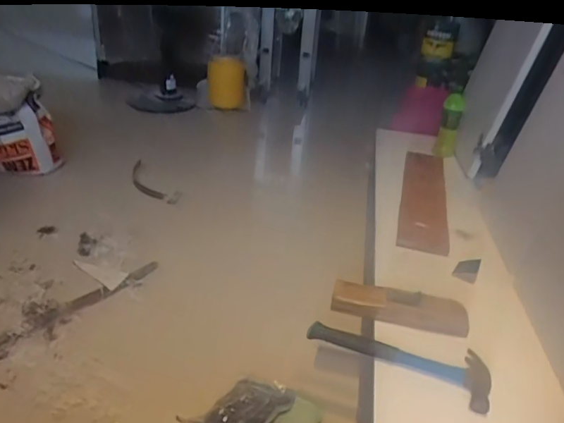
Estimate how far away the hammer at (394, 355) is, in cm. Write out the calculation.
Edges: (313, 322), (489, 400)
Physical span across the line of sight ≈ 30.1 cm
Span in pixels = √((489 − 313)² + (400 − 322)²) = 193 px
Focal length ≈ 500 px
Distance = focal length × physical span / span in pixels = 500 × 30.1 / 193 = 78.0 cm
